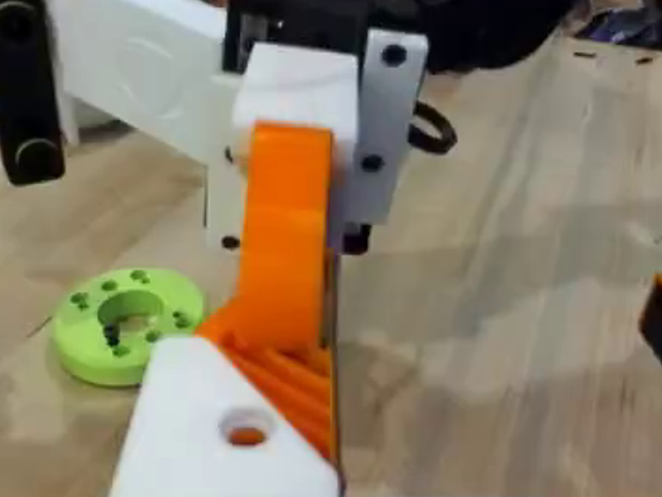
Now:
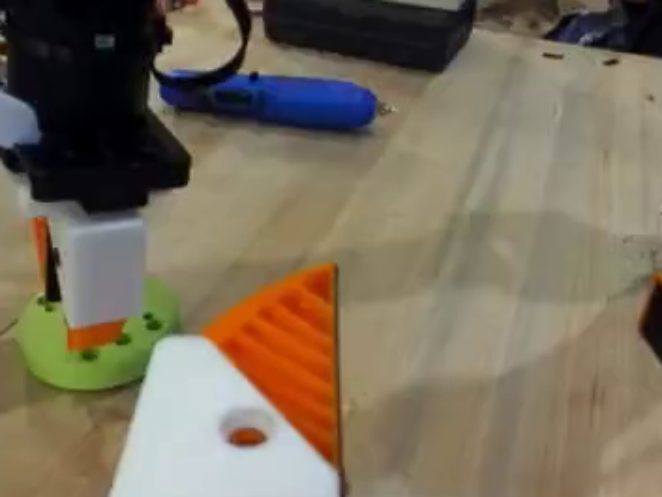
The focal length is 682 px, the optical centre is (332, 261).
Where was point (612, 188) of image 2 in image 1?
[643, 189]
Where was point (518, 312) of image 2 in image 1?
[546, 313]
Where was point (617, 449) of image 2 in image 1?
[646, 451]
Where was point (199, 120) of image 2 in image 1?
hidden
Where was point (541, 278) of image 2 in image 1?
[569, 279]
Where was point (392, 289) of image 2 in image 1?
[419, 289]
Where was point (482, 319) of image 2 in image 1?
[510, 320]
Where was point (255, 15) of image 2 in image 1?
hidden
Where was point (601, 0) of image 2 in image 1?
out of view
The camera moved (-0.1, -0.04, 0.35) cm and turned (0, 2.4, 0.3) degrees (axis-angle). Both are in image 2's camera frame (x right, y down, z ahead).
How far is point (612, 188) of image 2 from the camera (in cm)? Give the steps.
In image 1: (643, 189)
Lens distortion: small
Without the rotation = (643, 189) rotated by (0, -2.4, -0.3) degrees = (609, 189)
Parallax in x = 609 - 612 = -3 px, too small to triangulate
Depth by eye ≈ 59.0 cm
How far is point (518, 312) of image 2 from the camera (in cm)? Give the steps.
In image 1: (546, 313)
Lens distortion: small
Without the rotation = (546, 313) rotated by (0, -2.4, -0.3) degrees = (515, 311)
Parallax in x = 515 - 518 = -3 px, too small to triangulate
Depth by eye ≈ 44.8 cm
